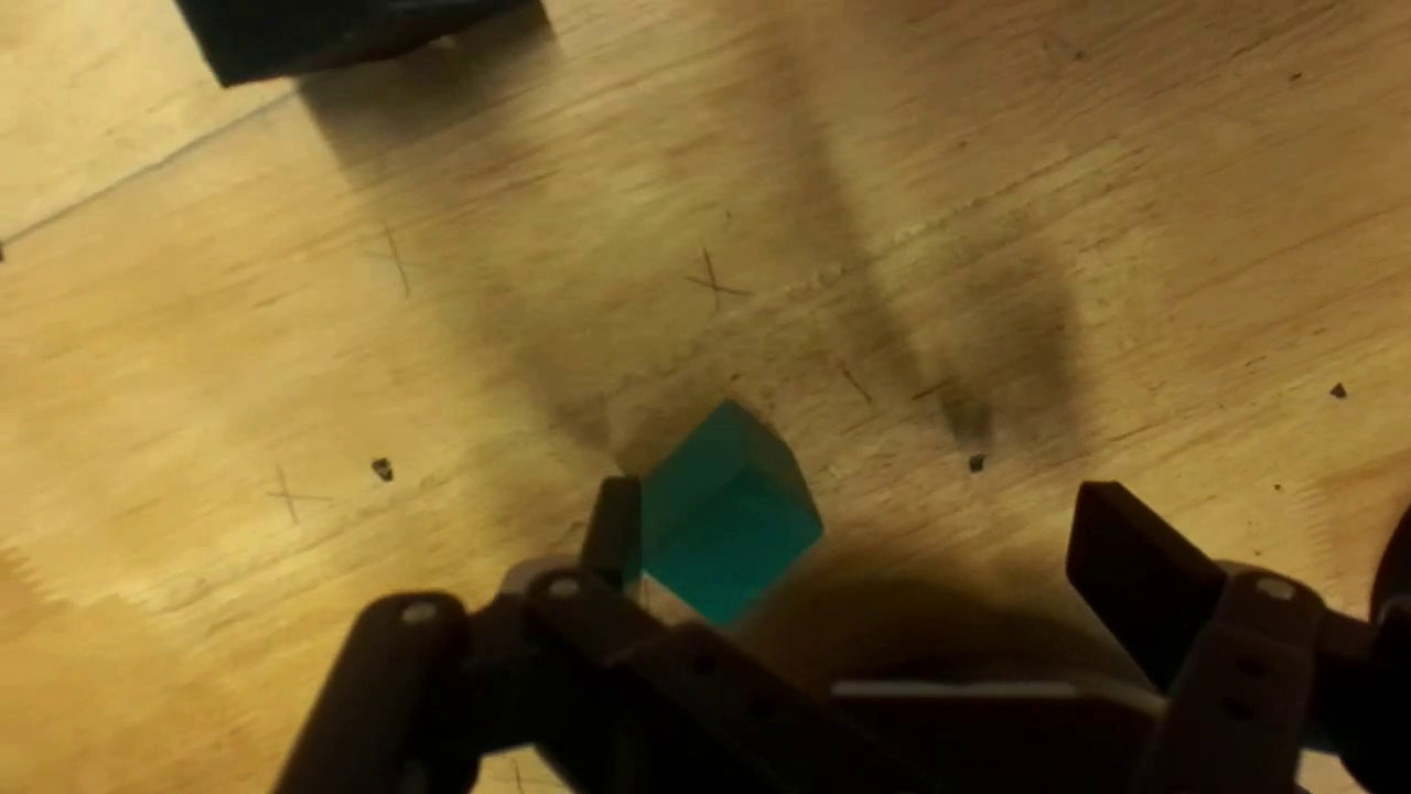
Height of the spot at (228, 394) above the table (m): 0.00
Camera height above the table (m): 0.18
